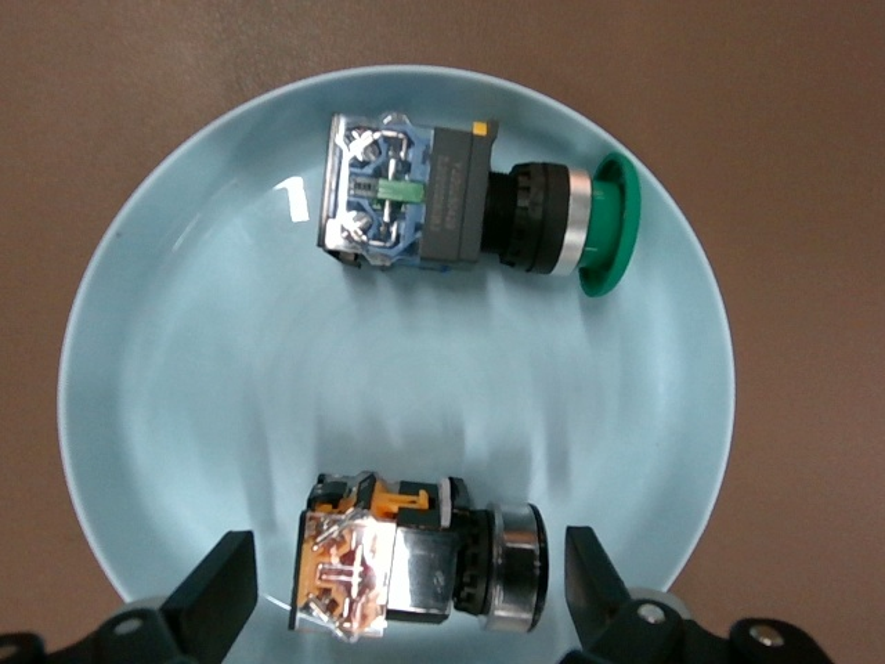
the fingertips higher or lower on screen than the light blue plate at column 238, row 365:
lower
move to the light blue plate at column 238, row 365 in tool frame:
left 5cm / up 5cm / back 0cm
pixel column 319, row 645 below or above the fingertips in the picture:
below
